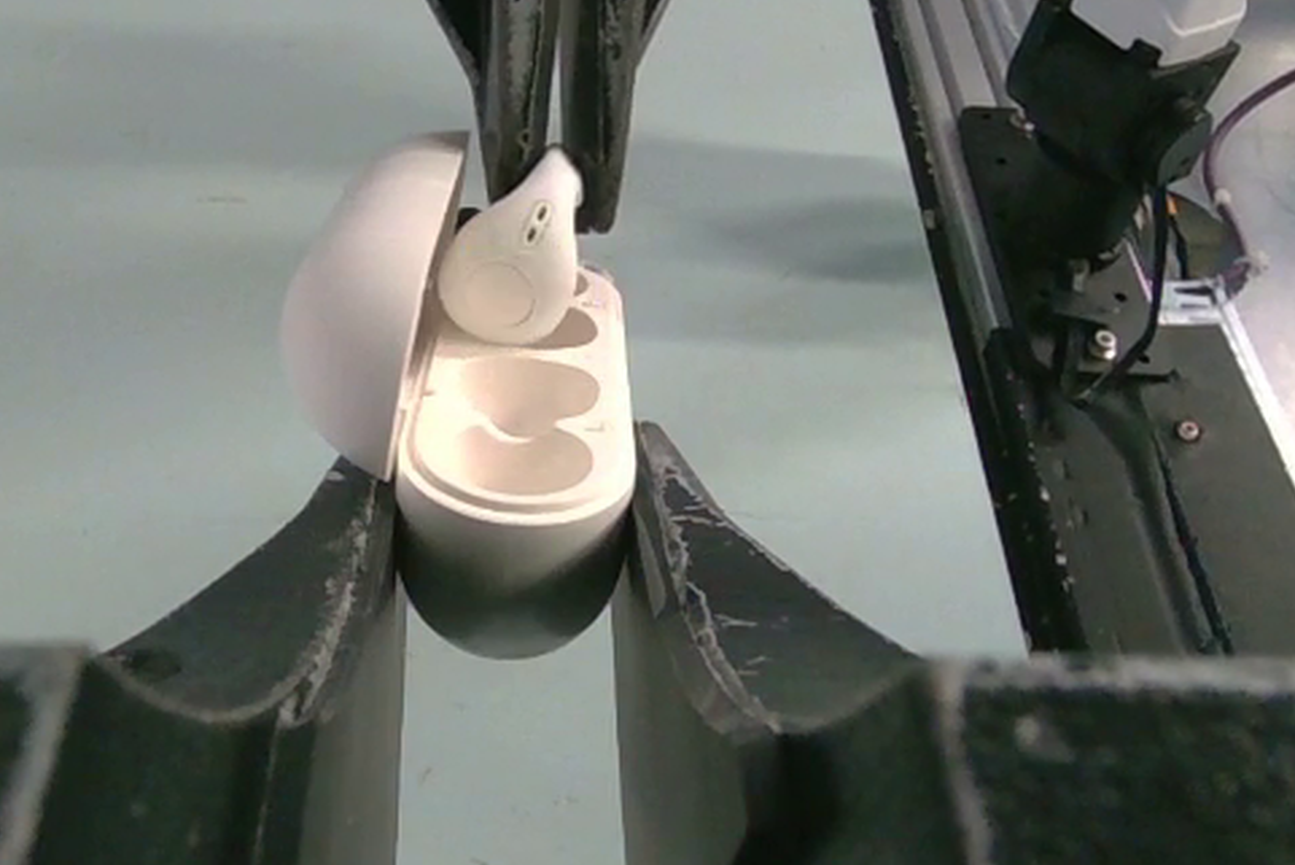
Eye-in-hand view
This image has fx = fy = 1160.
Tell me which of the white earbud and the open white charging case sits nearer to the lens.
Options: the white earbud | the open white charging case

the open white charging case

Width of the white earbud please.
Options: 3.8 cm | 1.9 cm

1.9 cm

